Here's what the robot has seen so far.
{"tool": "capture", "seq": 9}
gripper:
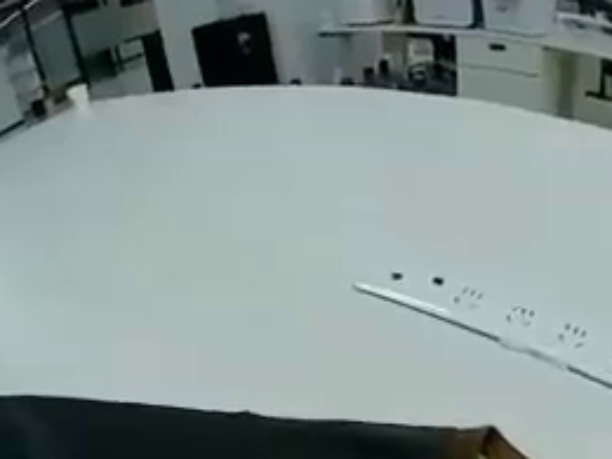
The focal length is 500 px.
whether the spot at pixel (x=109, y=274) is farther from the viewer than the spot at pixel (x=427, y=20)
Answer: no
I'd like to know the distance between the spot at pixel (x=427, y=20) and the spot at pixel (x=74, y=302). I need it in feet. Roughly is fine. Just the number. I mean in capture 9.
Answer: 7
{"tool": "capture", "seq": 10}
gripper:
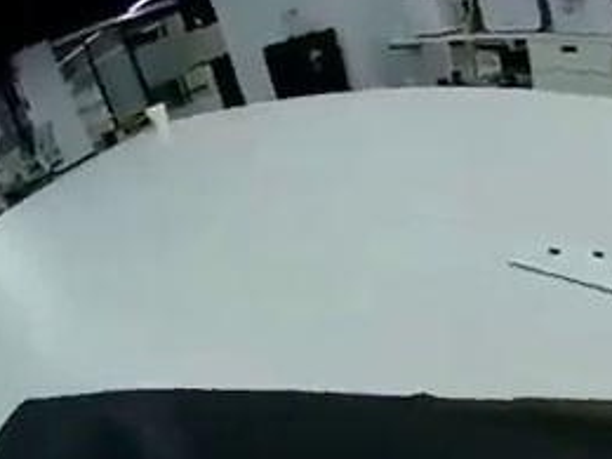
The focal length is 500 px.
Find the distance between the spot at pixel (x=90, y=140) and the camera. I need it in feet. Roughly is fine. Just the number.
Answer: 18
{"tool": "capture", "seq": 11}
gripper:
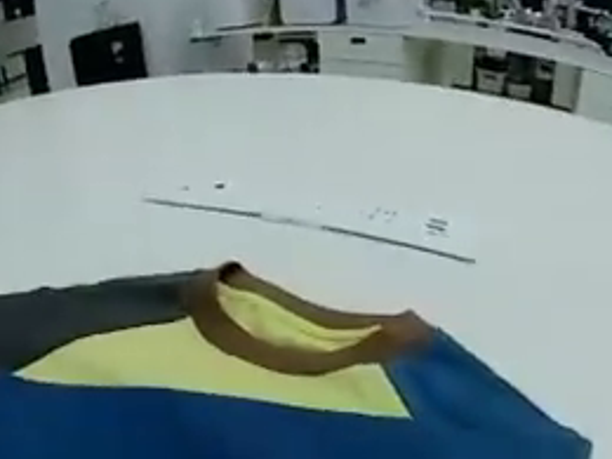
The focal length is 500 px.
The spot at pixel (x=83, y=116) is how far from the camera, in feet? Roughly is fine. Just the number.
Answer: 3
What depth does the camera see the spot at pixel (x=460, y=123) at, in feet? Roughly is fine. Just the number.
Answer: 2
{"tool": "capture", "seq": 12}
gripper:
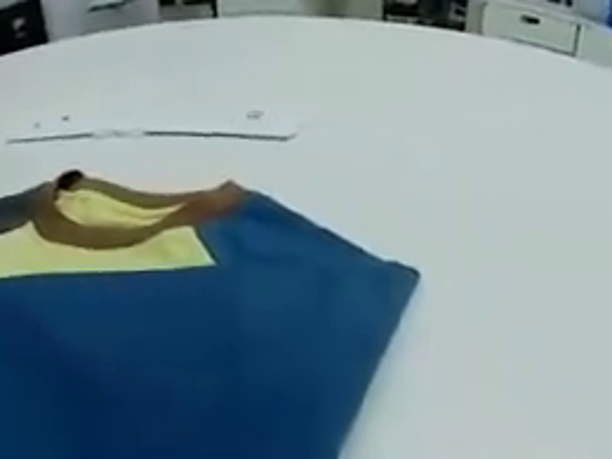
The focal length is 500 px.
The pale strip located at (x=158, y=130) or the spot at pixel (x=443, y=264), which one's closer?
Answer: spot at pixel (x=443, y=264)
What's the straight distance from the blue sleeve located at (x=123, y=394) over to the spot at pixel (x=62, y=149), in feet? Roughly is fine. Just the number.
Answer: 1
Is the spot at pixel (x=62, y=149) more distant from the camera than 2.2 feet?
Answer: no
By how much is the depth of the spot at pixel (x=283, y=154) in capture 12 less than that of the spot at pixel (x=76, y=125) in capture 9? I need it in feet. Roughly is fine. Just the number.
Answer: 3
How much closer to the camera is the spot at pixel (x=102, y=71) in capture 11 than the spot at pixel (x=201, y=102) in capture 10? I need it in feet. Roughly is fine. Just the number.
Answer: 9
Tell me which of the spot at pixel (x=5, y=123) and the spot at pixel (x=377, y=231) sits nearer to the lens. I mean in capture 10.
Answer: spot at pixel (x=377, y=231)
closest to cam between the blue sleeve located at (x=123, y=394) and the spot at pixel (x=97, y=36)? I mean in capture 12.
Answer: blue sleeve located at (x=123, y=394)
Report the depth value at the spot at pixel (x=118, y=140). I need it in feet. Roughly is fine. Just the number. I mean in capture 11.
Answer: 2
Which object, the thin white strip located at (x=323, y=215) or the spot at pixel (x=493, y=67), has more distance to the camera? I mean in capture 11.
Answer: spot at pixel (x=493, y=67)
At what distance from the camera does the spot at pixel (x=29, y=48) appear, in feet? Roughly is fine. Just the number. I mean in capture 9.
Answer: 16
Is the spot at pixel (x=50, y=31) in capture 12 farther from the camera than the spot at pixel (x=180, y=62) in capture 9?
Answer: no
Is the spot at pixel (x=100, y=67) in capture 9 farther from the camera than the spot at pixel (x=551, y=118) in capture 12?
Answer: yes
